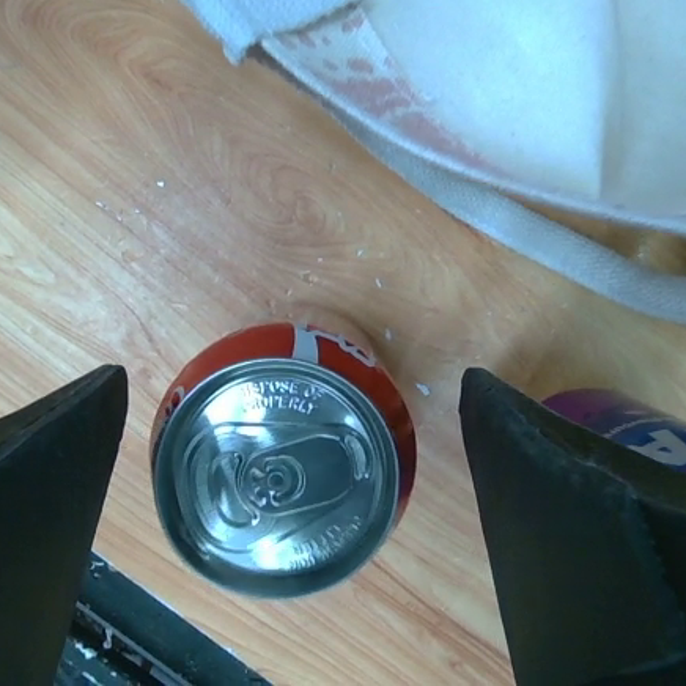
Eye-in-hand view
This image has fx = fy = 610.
Which direction of camera yaw, right or left, would take the bag at (631,79) farther from the middle of the image? Answer: left
Where, right or left, would the bag at (631,79) be in a top-bottom flipped copy of the picture? Answer: right
